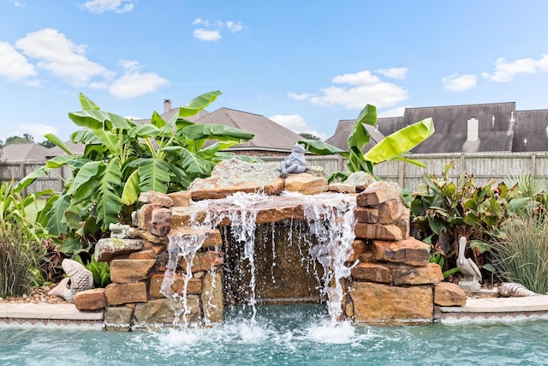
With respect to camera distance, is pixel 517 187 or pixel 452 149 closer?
pixel 517 187

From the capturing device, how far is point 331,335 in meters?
4.57

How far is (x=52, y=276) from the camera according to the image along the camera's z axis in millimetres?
6367

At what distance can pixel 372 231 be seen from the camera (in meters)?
5.04

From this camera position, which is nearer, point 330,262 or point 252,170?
point 330,262

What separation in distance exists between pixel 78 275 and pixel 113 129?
2.59 meters

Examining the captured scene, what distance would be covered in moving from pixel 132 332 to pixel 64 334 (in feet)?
2.18

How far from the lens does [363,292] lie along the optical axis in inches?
197

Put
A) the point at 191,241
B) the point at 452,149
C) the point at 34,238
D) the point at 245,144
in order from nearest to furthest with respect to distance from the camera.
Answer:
the point at 191,241 → the point at 34,238 → the point at 245,144 → the point at 452,149

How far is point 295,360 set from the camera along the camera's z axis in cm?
398

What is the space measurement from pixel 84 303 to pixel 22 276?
4.35ft

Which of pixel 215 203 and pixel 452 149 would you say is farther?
pixel 452 149

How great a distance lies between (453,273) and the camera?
6.04 metres

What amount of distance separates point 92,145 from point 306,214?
4.45 metres

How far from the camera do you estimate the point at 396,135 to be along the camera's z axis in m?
7.19

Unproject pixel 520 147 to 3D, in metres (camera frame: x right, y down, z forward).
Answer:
(13.43, -1.92, 25.66)

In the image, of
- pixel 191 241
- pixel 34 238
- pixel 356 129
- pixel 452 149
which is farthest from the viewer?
pixel 452 149

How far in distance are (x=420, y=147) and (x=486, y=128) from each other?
3.74 meters

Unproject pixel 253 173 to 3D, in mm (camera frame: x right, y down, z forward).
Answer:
(-281, -126, 6289)

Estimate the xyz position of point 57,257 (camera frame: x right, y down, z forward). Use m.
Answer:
(-2.96, 1.02, 6.44)

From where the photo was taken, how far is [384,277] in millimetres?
4969

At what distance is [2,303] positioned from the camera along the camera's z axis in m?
5.27

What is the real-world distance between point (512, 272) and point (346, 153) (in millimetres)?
3359
